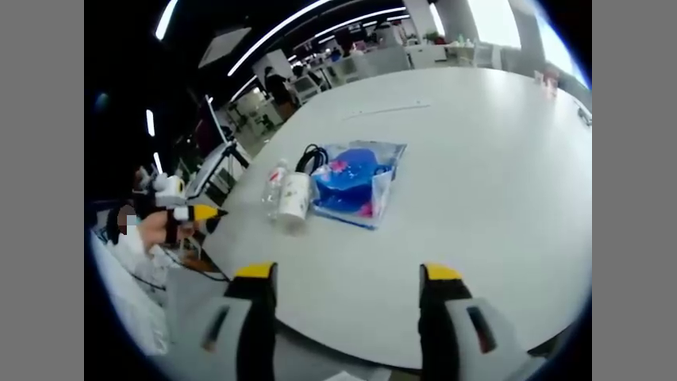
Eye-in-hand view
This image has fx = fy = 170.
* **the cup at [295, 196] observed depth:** 28.1 cm
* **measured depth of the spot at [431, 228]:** 20.2 cm
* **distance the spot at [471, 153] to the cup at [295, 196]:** 33.7 cm
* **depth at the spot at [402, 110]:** 43.2 cm
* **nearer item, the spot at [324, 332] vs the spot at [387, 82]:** the spot at [324, 332]
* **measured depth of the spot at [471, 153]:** 24.1 cm
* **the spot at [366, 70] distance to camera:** 109.5 cm
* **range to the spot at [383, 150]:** 32.7 cm
